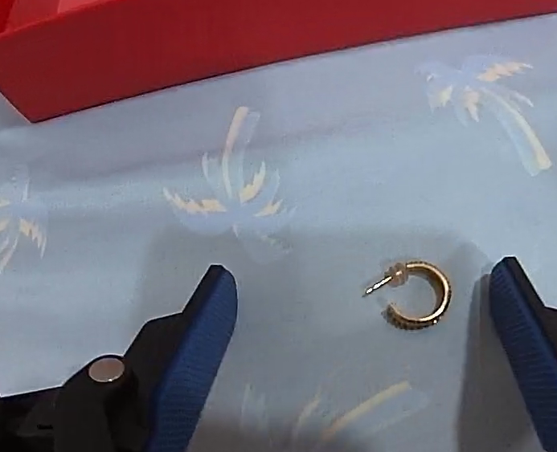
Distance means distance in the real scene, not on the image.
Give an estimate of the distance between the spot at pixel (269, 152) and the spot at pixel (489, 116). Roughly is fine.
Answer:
About 0.07 metres, straight-line.
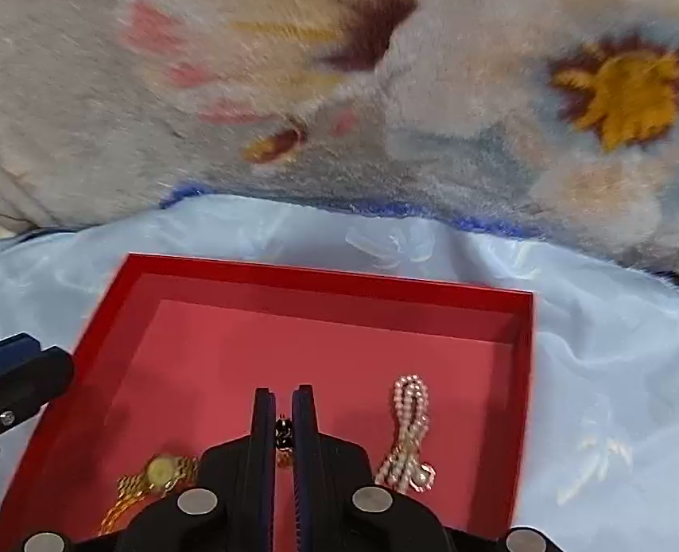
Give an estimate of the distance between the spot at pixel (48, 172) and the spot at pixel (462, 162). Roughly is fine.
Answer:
About 0.32 metres, straight-line.
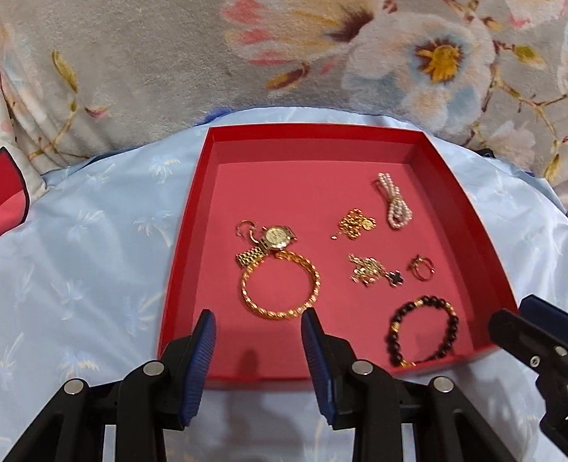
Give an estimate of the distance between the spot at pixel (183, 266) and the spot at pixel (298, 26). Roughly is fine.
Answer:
About 0.27 metres, straight-line.
